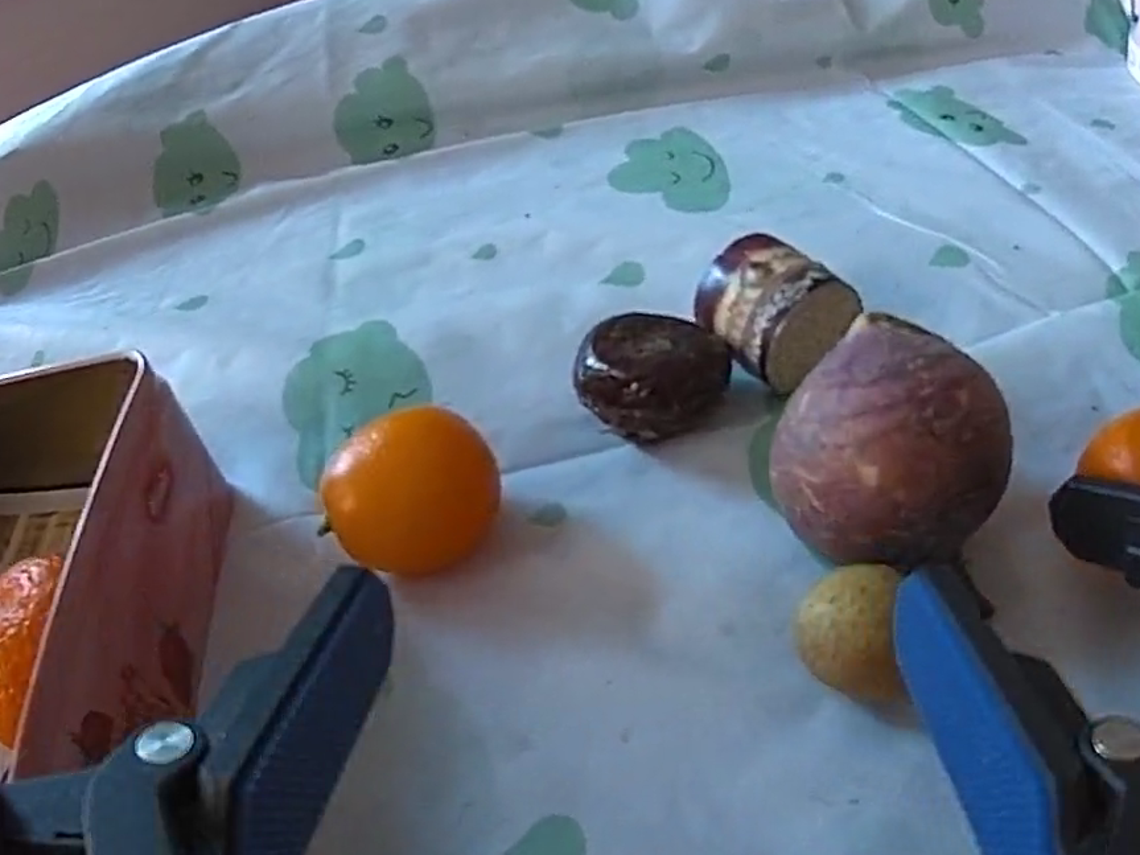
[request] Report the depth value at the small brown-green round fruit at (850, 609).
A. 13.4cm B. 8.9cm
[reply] A
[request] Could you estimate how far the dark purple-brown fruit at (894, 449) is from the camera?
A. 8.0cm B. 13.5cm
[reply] B
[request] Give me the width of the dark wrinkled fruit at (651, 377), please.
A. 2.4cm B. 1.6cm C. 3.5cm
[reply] C
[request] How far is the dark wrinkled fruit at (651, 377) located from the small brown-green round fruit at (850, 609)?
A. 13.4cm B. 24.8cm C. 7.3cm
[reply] C
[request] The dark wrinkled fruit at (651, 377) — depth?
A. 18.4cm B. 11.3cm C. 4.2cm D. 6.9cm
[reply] A
